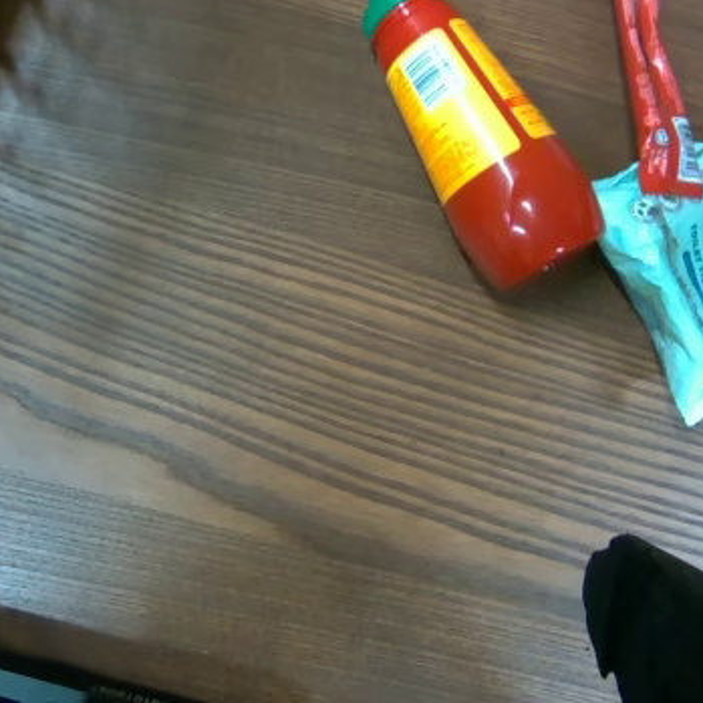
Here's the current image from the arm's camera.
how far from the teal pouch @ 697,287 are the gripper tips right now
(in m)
Looks like 0.295 metres.
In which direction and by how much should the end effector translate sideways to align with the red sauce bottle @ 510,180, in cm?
Should be 9.7 centimetres right.
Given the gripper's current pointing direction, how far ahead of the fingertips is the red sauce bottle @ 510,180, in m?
0.215 metres more.
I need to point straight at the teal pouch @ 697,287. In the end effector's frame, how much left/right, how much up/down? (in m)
Move 0.194 metres right and 0.040 metres down.
